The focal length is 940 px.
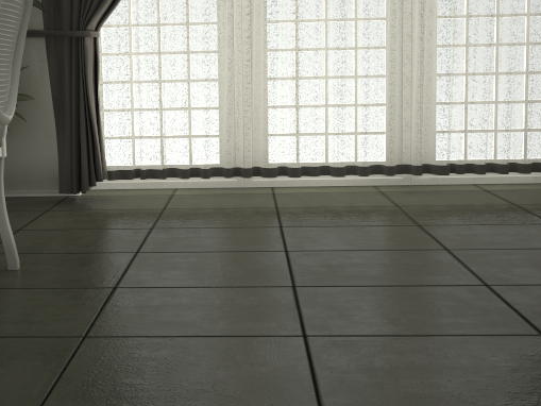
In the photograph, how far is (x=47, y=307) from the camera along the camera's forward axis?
9.18 ft

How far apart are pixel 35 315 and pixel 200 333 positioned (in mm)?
534

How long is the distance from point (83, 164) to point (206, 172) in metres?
0.72

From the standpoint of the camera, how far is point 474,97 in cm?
542

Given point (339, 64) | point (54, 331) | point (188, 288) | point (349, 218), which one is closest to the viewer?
point (54, 331)

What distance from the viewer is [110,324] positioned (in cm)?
261

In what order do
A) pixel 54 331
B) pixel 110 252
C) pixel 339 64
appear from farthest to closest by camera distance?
pixel 339 64, pixel 110 252, pixel 54 331

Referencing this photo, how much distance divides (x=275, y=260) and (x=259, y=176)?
2280 millimetres

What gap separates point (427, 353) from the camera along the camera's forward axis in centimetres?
235

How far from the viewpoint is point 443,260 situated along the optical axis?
11.4 ft

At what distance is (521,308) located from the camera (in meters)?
2.79

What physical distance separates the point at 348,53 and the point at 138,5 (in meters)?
1.22

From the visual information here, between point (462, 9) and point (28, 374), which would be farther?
point (462, 9)

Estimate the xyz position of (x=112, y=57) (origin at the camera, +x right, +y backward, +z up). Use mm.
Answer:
(-901, -5282, 828)

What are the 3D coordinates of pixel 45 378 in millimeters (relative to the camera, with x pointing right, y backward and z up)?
(-520, -2134, -407)

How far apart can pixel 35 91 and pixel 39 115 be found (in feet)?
0.45

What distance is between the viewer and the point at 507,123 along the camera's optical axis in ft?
17.6

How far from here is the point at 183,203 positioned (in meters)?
5.07

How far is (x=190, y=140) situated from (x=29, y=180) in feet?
3.26

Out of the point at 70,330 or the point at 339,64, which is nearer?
the point at 70,330

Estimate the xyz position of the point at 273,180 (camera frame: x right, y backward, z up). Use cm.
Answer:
(2, -573, 14)

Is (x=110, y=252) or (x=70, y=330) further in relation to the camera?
(x=110, y=252)

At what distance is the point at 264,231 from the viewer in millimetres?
4154
